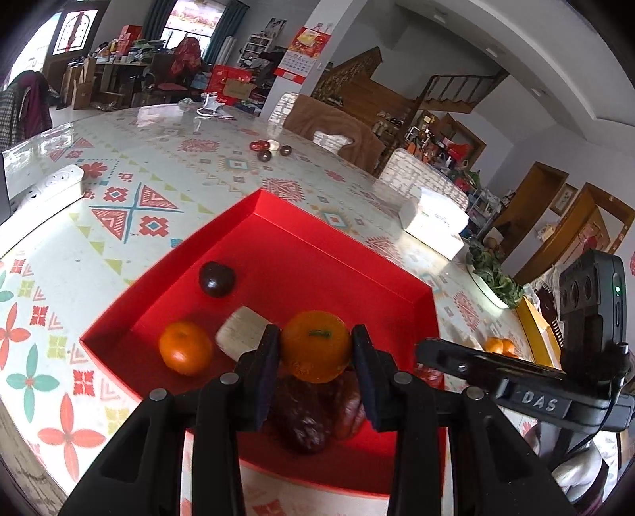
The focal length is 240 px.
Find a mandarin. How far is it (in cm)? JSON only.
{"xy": [316, 346], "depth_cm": 10.6}
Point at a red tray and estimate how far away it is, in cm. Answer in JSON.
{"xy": [302, 254], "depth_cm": 26.0}
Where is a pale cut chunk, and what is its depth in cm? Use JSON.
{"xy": [242, 332], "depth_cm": 13.3}
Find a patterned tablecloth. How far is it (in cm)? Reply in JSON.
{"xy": [131, 191], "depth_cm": 20.9}
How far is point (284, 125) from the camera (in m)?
0.844
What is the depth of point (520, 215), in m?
2.763
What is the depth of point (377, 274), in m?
0.280
